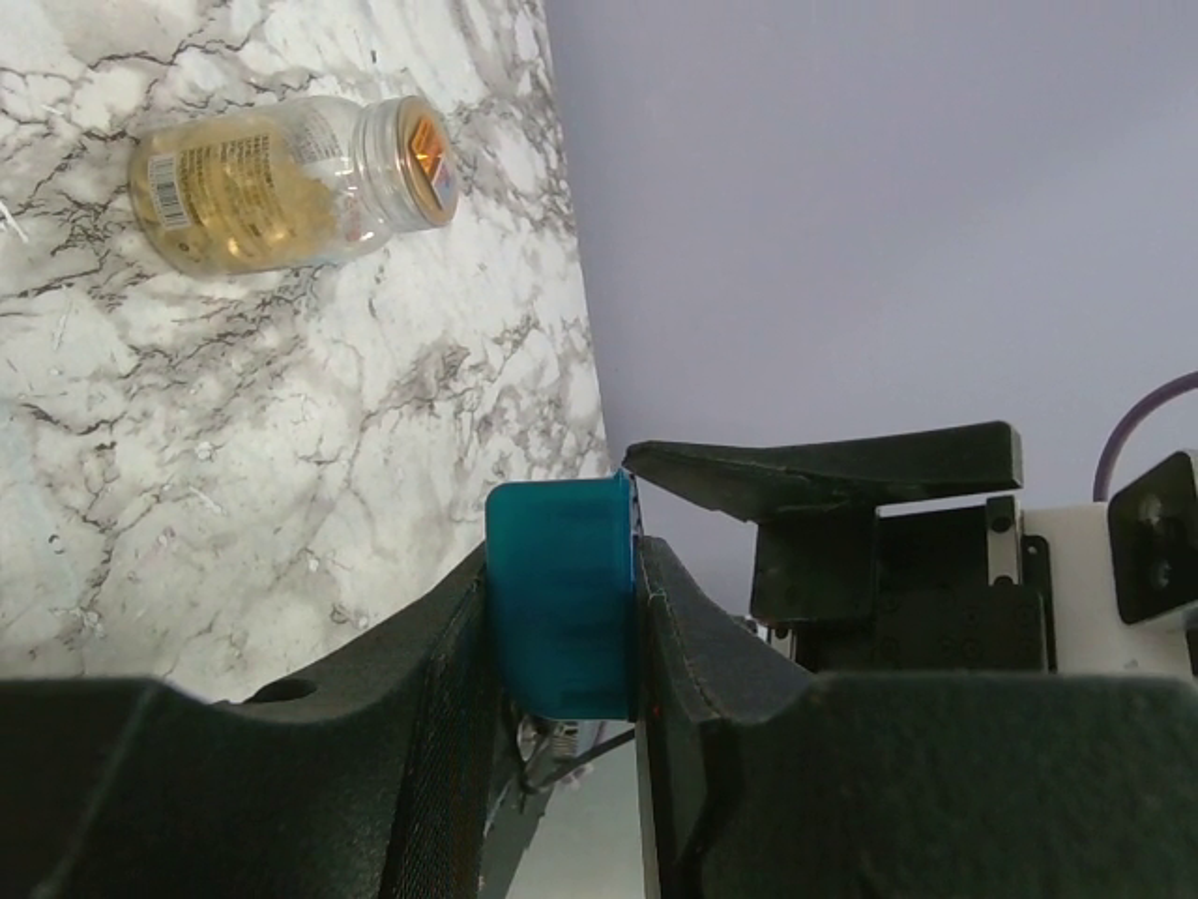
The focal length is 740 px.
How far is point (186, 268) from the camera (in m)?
0.247
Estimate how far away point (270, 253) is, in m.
0.236
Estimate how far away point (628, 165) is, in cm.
72.5
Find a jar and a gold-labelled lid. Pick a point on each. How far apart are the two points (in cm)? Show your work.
Jar: at (296, 182), depth ≈ 21.8 cm
Gold-labelled lid: at (425, 150), depth ≈ 22.6 cm
Gap across the image ≈ 3.9 cm
Depth gap = 22.6 − 21.8 = 0.8 cm
Distance = √(gap across the image² + depth gap²) = √(3.9² + 0.8²) = 4.0 cm
